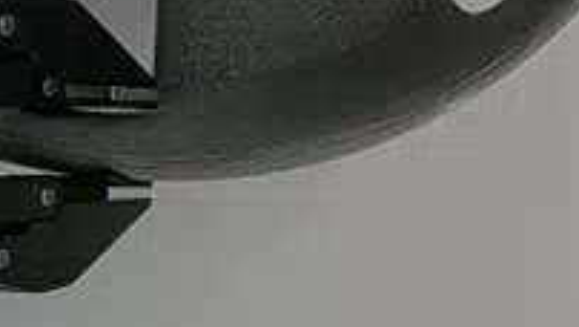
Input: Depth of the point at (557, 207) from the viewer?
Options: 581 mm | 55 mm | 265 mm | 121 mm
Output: 265 mm
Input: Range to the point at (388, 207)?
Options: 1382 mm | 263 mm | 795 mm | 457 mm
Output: 263 mm
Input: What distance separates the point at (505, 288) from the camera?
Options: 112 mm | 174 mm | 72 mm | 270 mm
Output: 270 mm
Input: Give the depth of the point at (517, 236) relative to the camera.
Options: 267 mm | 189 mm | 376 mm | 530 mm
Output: 267 mm
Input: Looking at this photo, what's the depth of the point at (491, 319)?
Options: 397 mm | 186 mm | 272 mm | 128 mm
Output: 272 mm
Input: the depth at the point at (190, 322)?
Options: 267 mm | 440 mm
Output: 267 mm
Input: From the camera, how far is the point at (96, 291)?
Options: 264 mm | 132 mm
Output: 264 mm
